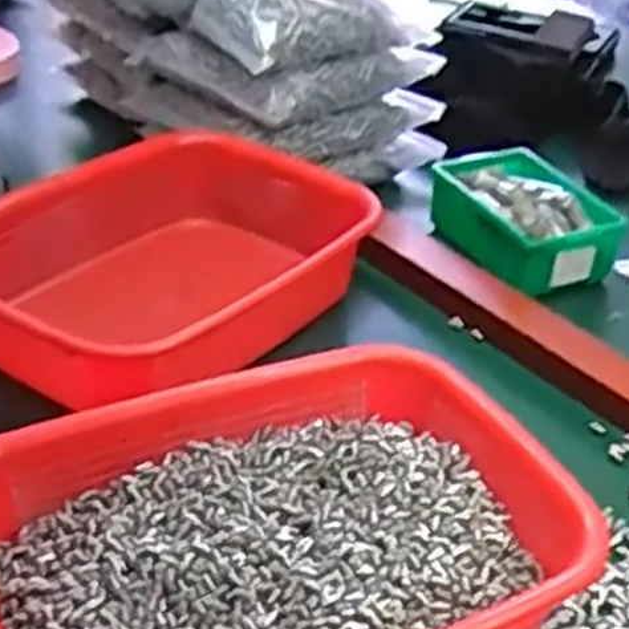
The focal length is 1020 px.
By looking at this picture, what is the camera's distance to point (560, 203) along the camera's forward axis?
0.83 m

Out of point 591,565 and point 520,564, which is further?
point 520,564

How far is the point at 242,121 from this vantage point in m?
0.84

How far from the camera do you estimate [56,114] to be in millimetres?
1050

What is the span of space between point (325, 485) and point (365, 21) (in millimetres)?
474

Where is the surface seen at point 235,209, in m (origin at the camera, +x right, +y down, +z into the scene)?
(-0.063, -0.082, 0.836)

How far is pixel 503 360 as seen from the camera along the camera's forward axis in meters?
0.73

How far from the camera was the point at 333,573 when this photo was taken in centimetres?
48.4

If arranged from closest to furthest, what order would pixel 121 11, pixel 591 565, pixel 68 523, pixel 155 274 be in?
pixel 591 565 → pixel 68 523 → pixel 155 274 → pixel 121 11

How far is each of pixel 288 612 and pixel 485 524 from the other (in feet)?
0.39

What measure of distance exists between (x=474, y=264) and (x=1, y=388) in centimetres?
36.5

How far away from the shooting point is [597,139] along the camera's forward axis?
40.85 inches

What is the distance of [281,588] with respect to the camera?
1.566 ft

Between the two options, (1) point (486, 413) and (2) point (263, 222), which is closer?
(1) point (486, 413)

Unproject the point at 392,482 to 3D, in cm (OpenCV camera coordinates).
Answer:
(4.2, 9.0, 53.7)

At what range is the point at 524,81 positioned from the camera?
3.456 ft

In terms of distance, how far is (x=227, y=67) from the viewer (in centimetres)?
82.9

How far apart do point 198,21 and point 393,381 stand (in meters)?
0.41

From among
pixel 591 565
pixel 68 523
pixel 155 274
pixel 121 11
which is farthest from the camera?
pixel 121 11

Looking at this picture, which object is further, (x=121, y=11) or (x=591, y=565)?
(x=121, y=11)

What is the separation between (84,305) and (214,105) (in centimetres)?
20.9

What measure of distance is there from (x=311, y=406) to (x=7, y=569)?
18.7 cm

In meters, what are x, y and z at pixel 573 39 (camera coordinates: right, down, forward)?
(0.297, -0.311, 1.204)
